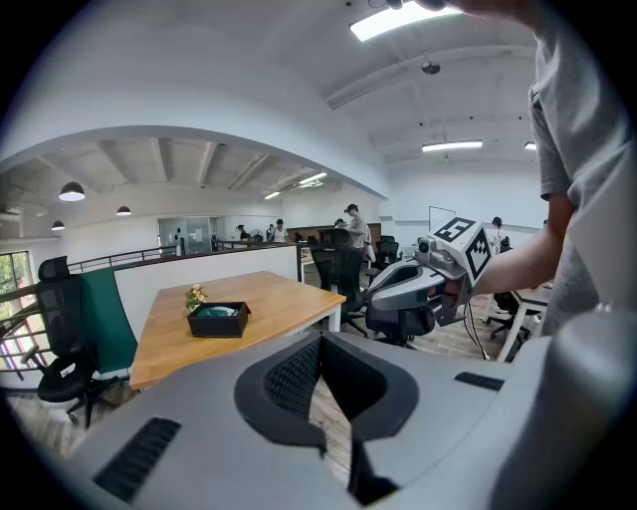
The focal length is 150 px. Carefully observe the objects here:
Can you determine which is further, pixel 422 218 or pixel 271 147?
pixel 422 218

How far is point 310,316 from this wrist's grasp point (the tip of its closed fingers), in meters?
0.60

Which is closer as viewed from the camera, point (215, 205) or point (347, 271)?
point (347, 271)

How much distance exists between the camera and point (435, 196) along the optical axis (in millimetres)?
3297

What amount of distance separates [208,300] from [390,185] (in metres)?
4.90

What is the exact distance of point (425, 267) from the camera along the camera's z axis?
0.20m

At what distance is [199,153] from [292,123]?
347.6cm

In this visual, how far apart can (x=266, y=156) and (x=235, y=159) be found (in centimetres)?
109.3

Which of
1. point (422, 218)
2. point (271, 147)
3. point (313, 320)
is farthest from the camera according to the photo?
point (422, 218)

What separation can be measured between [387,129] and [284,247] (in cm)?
336.8

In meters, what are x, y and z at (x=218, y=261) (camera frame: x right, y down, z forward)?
(-0.895, 0.045, 1.202)

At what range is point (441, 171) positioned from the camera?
3.06 meters

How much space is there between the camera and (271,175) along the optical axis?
5031mm

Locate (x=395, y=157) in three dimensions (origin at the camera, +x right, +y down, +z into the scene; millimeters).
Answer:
(2187, -2803, 3551)

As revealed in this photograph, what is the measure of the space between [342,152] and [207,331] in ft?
9.87

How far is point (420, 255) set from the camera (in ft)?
0.73

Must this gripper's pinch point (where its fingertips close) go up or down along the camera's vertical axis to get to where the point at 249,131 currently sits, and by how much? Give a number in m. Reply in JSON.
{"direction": "up", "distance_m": 1.373}

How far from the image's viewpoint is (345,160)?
2.45 metres

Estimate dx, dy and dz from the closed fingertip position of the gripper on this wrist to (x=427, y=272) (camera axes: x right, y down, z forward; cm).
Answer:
(14.9, -3.0, 7.9)

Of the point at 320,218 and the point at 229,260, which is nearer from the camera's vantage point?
the point at 229,260

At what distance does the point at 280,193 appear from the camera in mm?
5858

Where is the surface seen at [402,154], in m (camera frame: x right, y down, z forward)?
(2.330, -2.822, 3.389)

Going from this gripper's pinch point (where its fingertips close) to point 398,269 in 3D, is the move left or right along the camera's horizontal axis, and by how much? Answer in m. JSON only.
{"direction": "right", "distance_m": 0.124}

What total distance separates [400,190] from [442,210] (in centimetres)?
136.0

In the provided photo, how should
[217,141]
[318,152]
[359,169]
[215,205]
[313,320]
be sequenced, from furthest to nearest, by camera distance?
[215,205] → [359,169] → [318,152] → [217,141] → [313,320]

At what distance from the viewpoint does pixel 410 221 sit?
384.8cm

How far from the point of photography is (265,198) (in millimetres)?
6085
